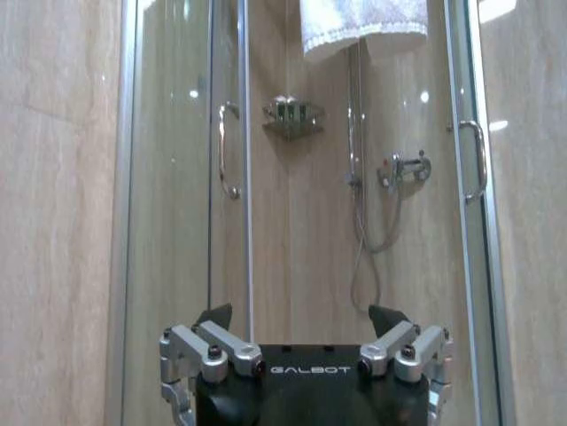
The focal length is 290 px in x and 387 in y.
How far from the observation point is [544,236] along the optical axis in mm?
885

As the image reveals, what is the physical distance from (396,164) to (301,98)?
22.69 inches

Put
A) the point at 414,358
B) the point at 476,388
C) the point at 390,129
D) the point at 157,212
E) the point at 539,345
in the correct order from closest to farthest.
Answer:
the point at 414,358 → the point at 476,388 → the point at 157,212 → the point at 539,345 → the point at 390,129

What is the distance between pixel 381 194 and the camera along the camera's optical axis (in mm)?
1193

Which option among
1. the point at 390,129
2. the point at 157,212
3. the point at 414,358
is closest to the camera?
the point at 414,358

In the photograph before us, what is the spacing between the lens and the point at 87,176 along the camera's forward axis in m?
0.75

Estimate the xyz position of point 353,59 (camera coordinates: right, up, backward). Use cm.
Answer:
(28.5, 52.9, -130.5)

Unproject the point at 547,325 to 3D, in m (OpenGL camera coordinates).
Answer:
(0.763, -0.240, -0.862)

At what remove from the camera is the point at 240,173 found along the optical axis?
0.59 metres

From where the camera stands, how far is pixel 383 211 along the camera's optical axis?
3.875 ft

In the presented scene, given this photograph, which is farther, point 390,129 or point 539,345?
point 390,129

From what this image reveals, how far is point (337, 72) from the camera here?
1.36m

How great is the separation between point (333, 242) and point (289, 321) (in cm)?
36.5

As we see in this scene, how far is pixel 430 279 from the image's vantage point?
1.06 m

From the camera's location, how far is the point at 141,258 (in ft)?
2.36

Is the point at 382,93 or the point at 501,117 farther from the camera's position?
the point at 382,93

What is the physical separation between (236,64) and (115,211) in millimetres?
460

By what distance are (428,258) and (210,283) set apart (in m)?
0.83

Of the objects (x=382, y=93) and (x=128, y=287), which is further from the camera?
(x=382, y=93)

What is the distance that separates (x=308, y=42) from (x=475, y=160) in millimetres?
454

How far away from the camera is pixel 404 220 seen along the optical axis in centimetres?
112.9

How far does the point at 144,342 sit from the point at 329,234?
0.84 meters

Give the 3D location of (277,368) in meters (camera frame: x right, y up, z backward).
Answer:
(-0.005, -0.050, -0.128)
